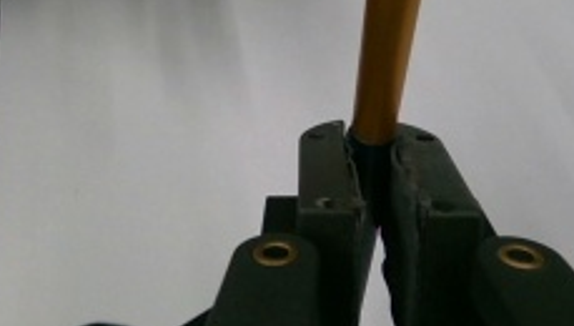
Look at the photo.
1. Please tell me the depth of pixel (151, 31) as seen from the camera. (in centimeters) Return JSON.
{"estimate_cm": 31.2}
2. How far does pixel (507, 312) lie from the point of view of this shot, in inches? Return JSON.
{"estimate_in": 2.4}
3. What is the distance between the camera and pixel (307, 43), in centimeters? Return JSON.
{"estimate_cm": 28.7}
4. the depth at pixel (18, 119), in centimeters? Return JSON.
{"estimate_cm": 29.7}
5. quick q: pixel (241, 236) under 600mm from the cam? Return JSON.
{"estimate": true}
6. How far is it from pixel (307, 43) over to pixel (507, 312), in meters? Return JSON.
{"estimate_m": 0.240}
